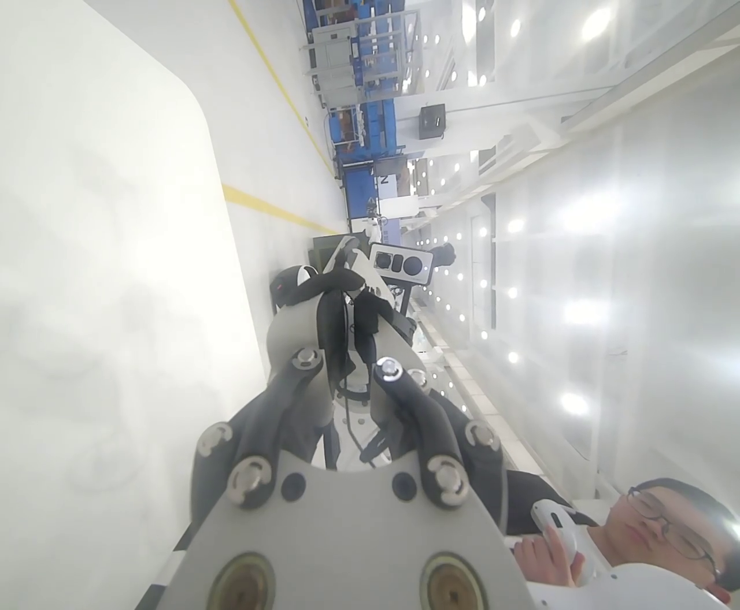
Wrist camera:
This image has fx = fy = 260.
Can you tell how far the spot at (483, 312) is from the camera? Tell me briefly.
The spot at (483, 312) sits about 6.73 meters away.

The spot at (88, 77) and the spot at (585, 479): how much farther off is the second one? Tell me briefly.
Roughly 4.26 meters farther from the camera.

Tell me the distance from the camera to the spot at (426, 402). Tell me briefly.
About 0.08 meters.

Please tell me the depth of the spot at (475, 136) as seen from the camera. Tell me briefly.
It's roughly 5.23 meters from the lens.

Estimate the extra distance from the camera to the spot at (637, 306) compared with the spot at (285, 193). Tell me briefly.
About 0.94 meters further away.

In the actual world, the spot at (585, 479) is how far from the spot at (88, 77)? Tell me briefly.
Just about 6.92 meters.

I need the actual distance from the spot at (426, 402) to the spot at (637, 306), not the on-screen one. Tell me briefly.
That's roughly 5.31 meters.

